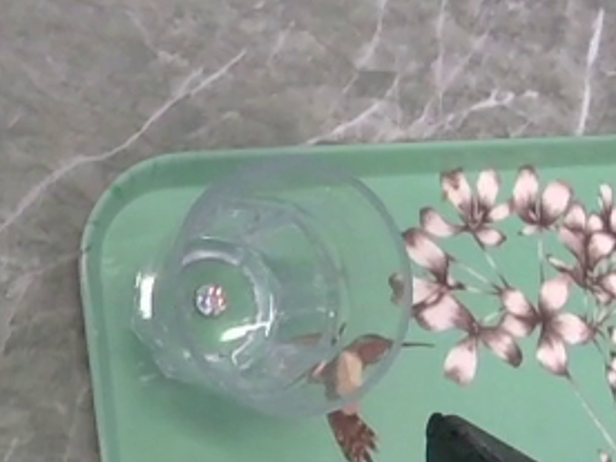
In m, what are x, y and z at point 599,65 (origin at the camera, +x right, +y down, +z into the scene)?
(0.148, -0.083, 0.478)

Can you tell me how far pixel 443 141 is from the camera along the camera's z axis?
40.6 centimetres

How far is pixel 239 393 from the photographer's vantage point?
1.156ft

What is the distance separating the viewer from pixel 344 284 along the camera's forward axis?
1.258 feet

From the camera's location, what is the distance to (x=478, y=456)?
0.12 meters

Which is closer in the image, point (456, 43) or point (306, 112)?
point (306, 112)

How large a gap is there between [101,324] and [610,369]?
0.841 ft

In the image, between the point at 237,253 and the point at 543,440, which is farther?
the point at 543,440

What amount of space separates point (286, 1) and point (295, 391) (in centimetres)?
17.3

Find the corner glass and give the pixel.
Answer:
(244, 289)

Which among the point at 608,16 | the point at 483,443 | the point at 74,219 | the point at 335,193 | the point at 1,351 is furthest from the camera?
the point at 608,16

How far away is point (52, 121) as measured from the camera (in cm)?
34.5

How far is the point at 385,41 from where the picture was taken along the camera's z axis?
0.42 meters

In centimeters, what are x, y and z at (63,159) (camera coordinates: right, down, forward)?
(-9.7, -2.9, 34.5)

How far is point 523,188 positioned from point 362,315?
11.1 centimetres

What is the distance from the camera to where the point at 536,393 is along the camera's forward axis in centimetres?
42.3

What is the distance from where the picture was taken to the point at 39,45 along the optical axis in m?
0.35

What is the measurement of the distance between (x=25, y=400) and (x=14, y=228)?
0.07 metres
